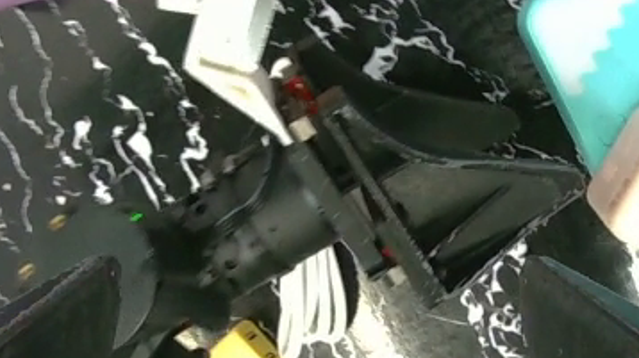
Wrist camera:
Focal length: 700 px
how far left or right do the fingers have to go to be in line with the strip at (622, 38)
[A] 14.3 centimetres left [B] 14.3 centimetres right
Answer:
B
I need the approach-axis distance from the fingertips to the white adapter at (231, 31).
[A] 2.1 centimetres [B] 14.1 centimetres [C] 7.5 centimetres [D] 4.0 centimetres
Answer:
B
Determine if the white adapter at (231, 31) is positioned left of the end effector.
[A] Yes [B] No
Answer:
A
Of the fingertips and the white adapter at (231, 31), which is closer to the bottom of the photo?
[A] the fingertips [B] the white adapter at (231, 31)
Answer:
A
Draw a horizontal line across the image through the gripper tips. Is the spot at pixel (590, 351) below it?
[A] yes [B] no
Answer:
A
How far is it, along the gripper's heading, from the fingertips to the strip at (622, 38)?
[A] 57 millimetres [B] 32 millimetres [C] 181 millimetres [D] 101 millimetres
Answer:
C
